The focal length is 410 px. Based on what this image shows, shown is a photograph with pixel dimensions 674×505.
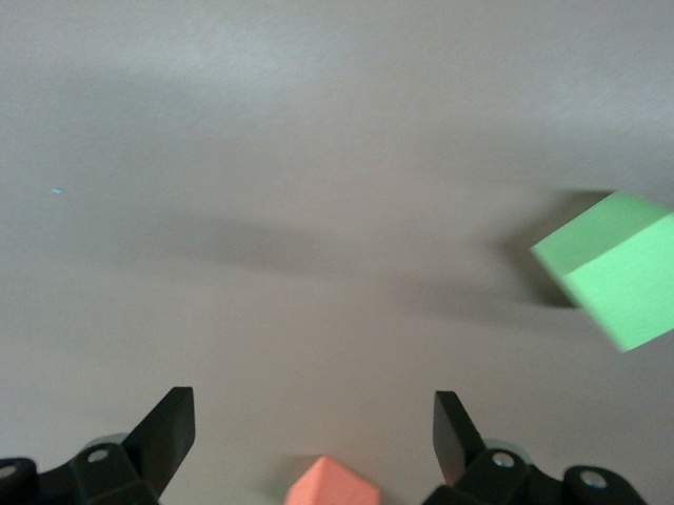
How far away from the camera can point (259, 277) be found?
31.9cm

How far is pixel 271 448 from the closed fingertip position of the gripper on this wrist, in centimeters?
24.9

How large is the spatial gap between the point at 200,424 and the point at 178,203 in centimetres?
21.2

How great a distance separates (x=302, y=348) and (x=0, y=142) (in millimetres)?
288

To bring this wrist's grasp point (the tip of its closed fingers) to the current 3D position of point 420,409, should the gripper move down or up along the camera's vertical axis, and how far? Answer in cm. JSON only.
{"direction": "down", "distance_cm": 6.4}

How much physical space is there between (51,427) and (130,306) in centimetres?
19.2

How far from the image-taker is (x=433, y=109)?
0.849 feet

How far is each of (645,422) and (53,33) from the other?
0.515 metres

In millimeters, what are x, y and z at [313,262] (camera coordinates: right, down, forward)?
(-20, 4, 308)

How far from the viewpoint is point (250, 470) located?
393 mm

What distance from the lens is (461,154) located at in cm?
26.5

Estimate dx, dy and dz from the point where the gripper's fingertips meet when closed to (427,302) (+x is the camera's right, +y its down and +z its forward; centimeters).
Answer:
(7.5, -2.8, 13.9)

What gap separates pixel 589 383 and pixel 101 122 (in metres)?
0.412

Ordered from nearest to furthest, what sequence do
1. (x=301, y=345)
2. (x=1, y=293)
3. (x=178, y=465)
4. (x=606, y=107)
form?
(x=178, y=465), (x=606, y=107), (x=301, y=345), (x=1, y=293)

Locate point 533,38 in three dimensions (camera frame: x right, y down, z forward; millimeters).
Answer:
(113, -128, 237)

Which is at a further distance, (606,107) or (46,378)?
(46,378)

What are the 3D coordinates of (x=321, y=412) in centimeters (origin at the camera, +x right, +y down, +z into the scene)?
(-1.6, 13.6, 35.4)

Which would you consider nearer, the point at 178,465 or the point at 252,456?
the point at 178,465

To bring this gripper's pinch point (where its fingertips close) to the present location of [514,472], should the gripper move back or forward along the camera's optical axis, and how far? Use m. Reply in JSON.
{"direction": "back", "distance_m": 0.065}

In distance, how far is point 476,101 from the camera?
25.3cm

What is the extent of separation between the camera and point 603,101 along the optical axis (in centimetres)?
24.2

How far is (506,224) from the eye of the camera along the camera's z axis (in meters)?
0.275

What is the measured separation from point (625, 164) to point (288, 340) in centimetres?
26.7

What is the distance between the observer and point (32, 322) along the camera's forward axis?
0.376 meters

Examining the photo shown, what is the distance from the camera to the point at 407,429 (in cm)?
34.5

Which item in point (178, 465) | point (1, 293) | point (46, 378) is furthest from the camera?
point (46, 378)

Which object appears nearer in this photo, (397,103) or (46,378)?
(397,103)
